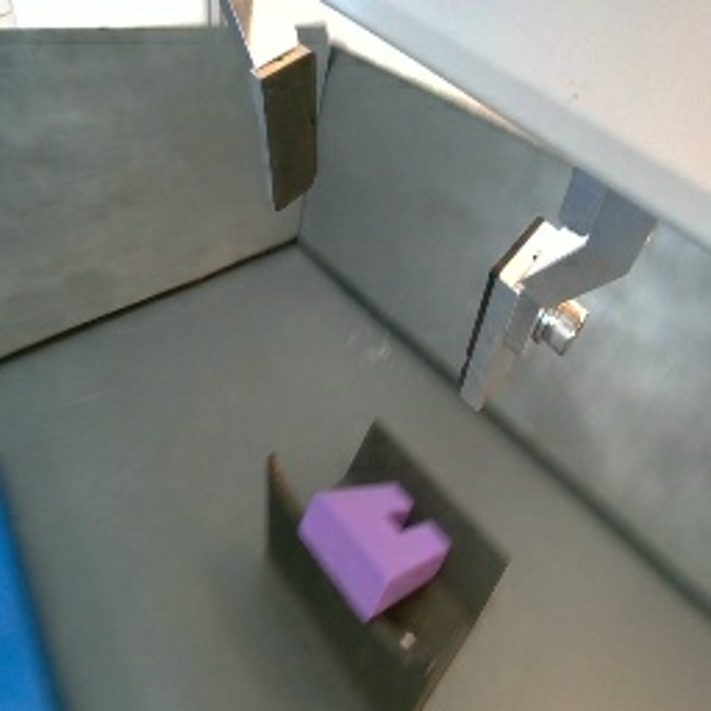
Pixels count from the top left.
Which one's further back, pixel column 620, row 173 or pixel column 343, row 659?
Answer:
Pixel column 343, row 659
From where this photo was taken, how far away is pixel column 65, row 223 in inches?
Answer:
About 15.7 inches
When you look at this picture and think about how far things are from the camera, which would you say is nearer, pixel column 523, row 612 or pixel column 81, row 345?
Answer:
Pixel column 523, row 612
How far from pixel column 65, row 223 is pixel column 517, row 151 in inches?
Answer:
About 17.5 inches
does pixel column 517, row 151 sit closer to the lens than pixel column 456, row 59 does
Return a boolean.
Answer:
False
